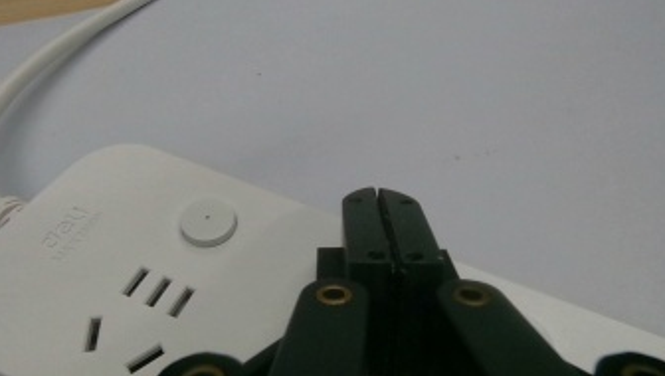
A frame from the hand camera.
From the viewpoint of this photo, the round button at (208, 226) is 11.1 centimeters away.
Compared with point (38, 289), point (64, 52) is farther from the lens by 9.5 centimeters.
When point (266, 90) and the power strip at (113, 272) are compared by distance to the camera, the closer is the power strip at (113, 272).
Relative to the camera, point (343, 72) sits at a depth of 21.0 centimeters.
The camera depth at point (208, 238) is 10.8 centimeters.
A straight line from point (18, 309) to the power strip at (113, 272) would be 2.1 centimeters long.
Point (18, 309) appears at a camera distance of 9.4 centimeters.
The actual distance between point (343, 72) and the round button at (208, 226) is close to 12.5 centimeters.
